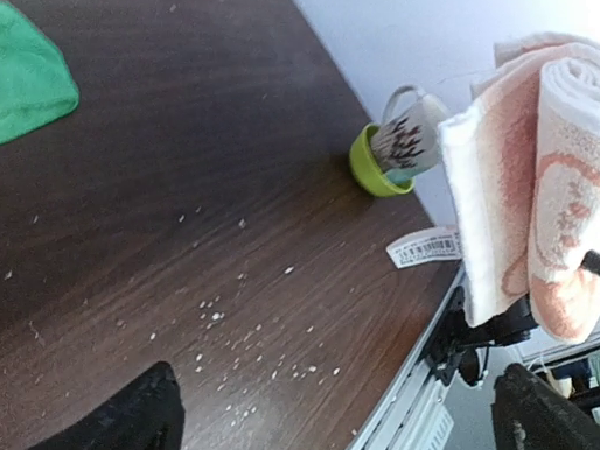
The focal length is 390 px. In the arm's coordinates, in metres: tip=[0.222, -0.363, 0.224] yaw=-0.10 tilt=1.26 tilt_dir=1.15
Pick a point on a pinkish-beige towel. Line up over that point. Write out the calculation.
Pinkish-beige towel: at (564, 134)
Spot straight below the gripper: (117, 409)
Error right in the picture ≈ 0.028 m
Error up in the picture ≈ 0.063 m
Picture right, in the arm's axes = (cos(yaw), sin(yaw)) = (cos(-0.10), sin(-0.10)) = (0.995, -0.100)
Picture up, in the arm's axes = (-sin(yaw), cos(yaw)) = (0.100, 0.995)
Move = error right × picture right + error up × picture up = 0.028 × (0.995, -0.100) + 0.063 × (0.100, 0.995) = (0.034, 0.060) m
Target = tip + move = (0.222, -0.363) + (0.034, 0.060) = (0.256, -0.303) m
Length of the move = √(0.034² + 0.060²) = 0.069 m
Lined up before the move (within 0.02 m)? 0.069 ≥ 0.02, so no
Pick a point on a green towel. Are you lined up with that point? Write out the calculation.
Green towel: at (12, 83)
Spot straight below the gripper: (117, 409)
Error right in the picture ≈ -0.178 m
Error up in the picture ≈ 0.199 m
Picture right, in the arm's axes = (cos(yaw), sin(yaw)) = (cos(-0.10), sin(-0.10)) = (0.995, -0.100)
Picture up, in the arm's axes = (-sin(yaw), cos(yaw)) = (0.100, 0.995)
Move = error right × picture right + error up × picture up = -0.178 × (0.995, -0.100) + 0.199 × (0.100, 0.995) = (-0.157, 0.216) m
Target = tip + move = (0.222, -0.363) + (-0.157, 0.216) = (0.065, -0.147) m
Length of the move = √((-0.157)² + 0.216²) = 0.267 m
Lined up (within 0.02 m)? 0.267 ≥ 0.02, so no
